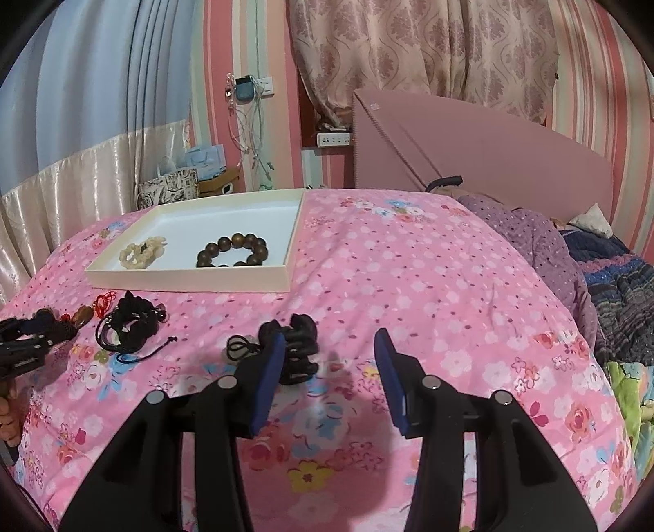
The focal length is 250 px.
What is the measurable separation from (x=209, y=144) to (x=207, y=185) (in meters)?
0.333

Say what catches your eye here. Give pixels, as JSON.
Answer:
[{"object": "black bracelet", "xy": [301, 352]}]

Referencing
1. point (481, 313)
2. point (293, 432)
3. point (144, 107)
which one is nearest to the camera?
point (293, 432)

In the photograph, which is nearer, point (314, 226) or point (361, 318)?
point (361, 318)

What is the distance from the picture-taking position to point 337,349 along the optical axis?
192 mm

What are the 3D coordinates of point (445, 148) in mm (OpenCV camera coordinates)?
(504, -512, 905)

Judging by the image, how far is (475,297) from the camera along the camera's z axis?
22.7 centimetres

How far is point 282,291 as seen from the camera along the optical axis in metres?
0.253

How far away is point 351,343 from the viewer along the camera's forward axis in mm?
195

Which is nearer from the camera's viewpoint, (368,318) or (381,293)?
(368,318)

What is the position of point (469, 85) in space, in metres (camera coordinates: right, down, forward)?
(0.651, -0.843, 0.791)

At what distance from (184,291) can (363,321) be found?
202 mm

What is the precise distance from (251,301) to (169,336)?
92 mm

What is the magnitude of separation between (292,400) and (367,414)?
51 mm

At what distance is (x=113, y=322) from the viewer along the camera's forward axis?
0.630 feet

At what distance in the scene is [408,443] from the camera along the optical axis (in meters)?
0.124

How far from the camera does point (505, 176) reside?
36.49 inches

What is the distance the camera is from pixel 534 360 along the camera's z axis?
15.1 centimetres
